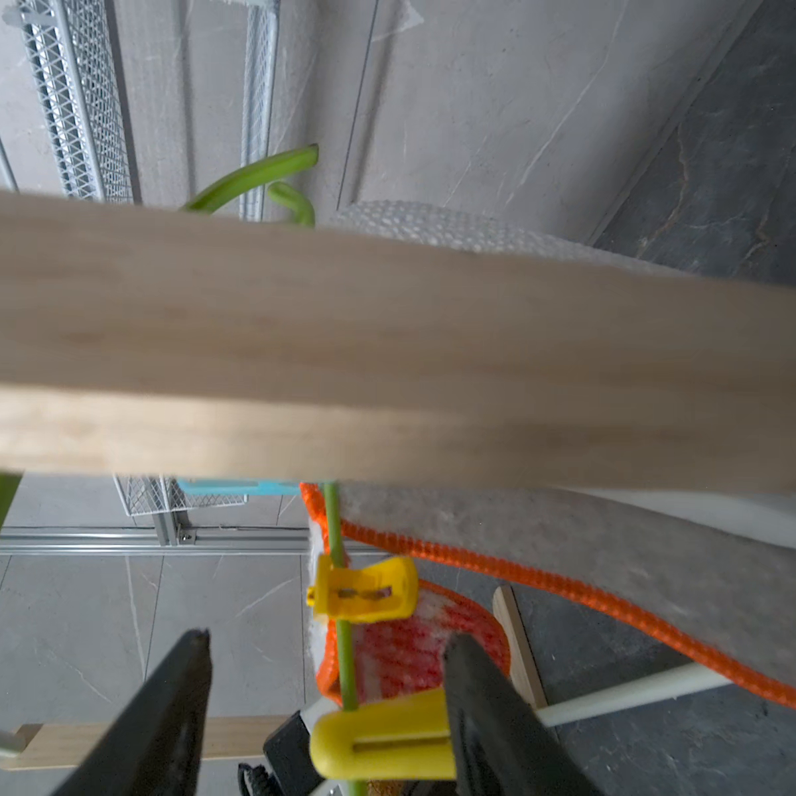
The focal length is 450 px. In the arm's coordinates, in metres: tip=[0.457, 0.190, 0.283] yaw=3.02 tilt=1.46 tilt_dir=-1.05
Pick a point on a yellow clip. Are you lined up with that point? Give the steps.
Yellow clip: at (381, 748)
Where the gripper would land, going straight down: right of the image
Gap right in the image ≈ -0.018 m
Gap up in the image ≈ -0.019 m
Image right, in the arm's axes = (cos(yaw), sin(yaw)) = (cos(3.02), sin(3.02)) = (-0.993, 0.121)
Image up, in the arm's axes = (-sin(yaw), cos(yaw)) = (-0.121, -0.993)
Move = gap right × image right + gap up × image up = -0.018 × (-0.993, 0.121) + (-0.019) × (-0.121, -0.993) = (0.020, 0.017) m
Target = tip + move = (0.457, 0.190) + (0.020, 0.017) = (0.477, 0.207) m
Distance to move = √(0.020² + 0.017²) = 0.026 m
Lined up (within 0.02 m)? 0.026 ≥ 0.02, so no
